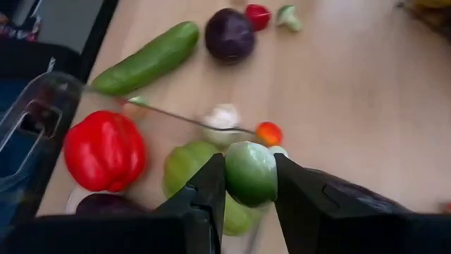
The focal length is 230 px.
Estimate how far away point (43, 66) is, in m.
0.383
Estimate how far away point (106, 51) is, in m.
0.371
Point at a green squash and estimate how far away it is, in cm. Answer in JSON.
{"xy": [187, 166], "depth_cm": 21.4}
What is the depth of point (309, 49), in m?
0.298
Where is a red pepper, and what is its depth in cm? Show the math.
Pixel: (106, 152)
Edges: (83, 119), (127, 186)
Apparent span = √((127 - 83)² + (186 - 119)²) = 80 px
Actual span ≈ 8.5 cm
Depth = focal length × actual span / apparent span = 230 × 8.5 / 80 = 24.4 cm
